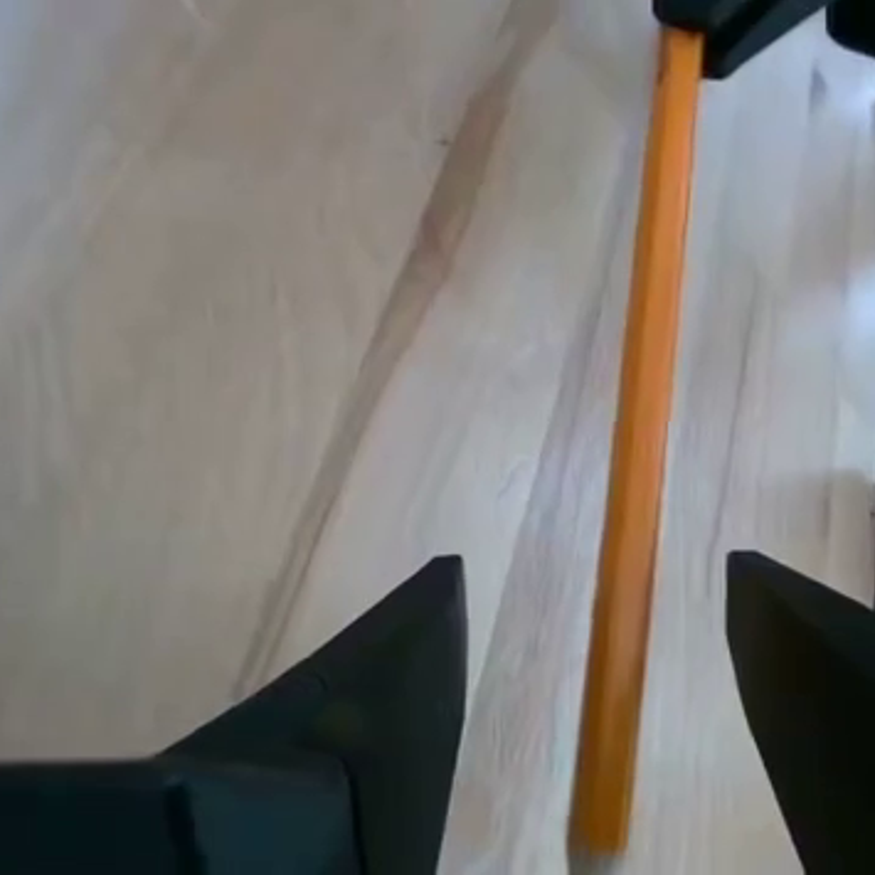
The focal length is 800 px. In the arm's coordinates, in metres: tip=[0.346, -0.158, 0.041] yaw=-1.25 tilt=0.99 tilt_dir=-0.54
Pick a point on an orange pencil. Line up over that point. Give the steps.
Orange pencil: at (622, 607)
Spot straight below the gripper: (390, 588)
Offset right in the image ≈ -0.008 m (measured in the arm's xy plane; from this camera angle, the point appears right of the landing spot)
Offset up in the image ≈ -0.004 m
Image right, in the arm's axes = (cos(yaw), sin(yaw)) = (cos(-1.25), sin(-1.25)) = (0.315, -0.949)
Image up, in the arm's axes = (-sin(yaw), cos(yaw)) = (0.949, 0.315)
Move = offset right · image right + offset up · image up = -0.008 · (0.315, -0.949) + (-0.004) · (0.949, 0.315) = (-0.006, 0.006) m
Target = tip + move = (0.346, -0.158) + (-0.006, 0.006) = (0.340, -0.152) m
Length of the move = √((-0.006)² + 0.006²) = 0.008 m
Lined up to begin with (within 0.02 m)? 0.008 < 0.02, so yes
